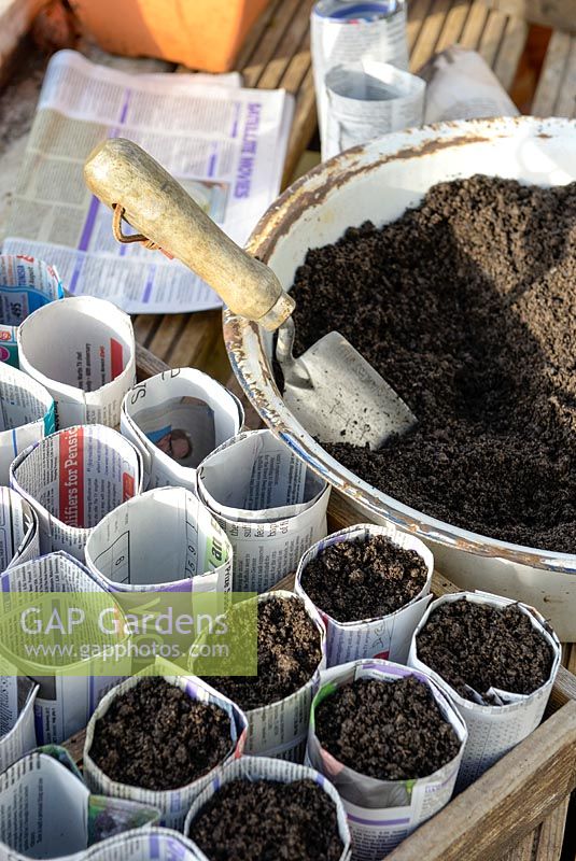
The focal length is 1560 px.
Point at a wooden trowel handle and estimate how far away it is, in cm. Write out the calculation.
Location: (183, 230)
Edge pixels: (95, 149), (284, 319)
Span in pixels = √((284 − 95)² + (319 − 149)²) = 254 px
Actual span ≈ 12.5 cm
Depth = focal length × actual span / span in pixels = 1560 × 12.5 / 254 = 76.8 cm
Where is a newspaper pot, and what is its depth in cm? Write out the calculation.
Location: (483, 717)
Edge pixels: (490, 596), (492, 764)
Span in pixels = √((492 − 490)² + (764 − 596)²) = 168 px
Actual span ≈ 7.6 cm
Depth = focal length × actual span / span in pixels = 1560 × 7.6 / 168 = 70.6 cm
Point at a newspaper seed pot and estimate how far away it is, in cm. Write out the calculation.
Location: (488, 669)
Edge pixels: (471, 592), (505, 751)
Span in pixels = √((505 − 471)² + (751 − 592)²) = 163 px
Actual span ≈ 7.5 cm
Depth = focal length × actual span / span in pixels = 1560 × 7.5 / 163 = 71.8 cm
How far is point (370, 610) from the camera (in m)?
0.743
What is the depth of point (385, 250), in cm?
96.3
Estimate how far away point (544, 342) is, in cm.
91.9
